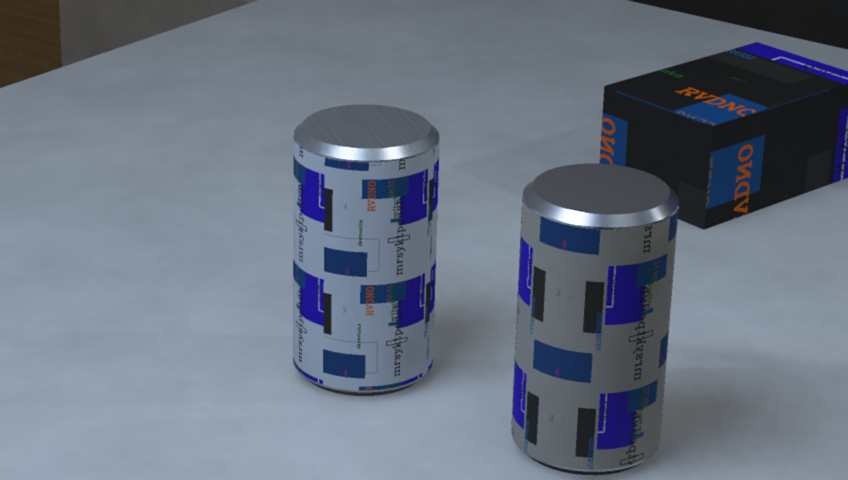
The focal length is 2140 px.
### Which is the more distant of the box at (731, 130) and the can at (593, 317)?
The box.

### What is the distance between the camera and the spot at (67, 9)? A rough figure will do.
227 cm.

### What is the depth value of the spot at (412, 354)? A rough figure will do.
99 cm.

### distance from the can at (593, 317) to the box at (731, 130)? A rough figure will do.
31 cm.

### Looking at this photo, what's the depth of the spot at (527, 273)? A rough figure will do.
91 cm.

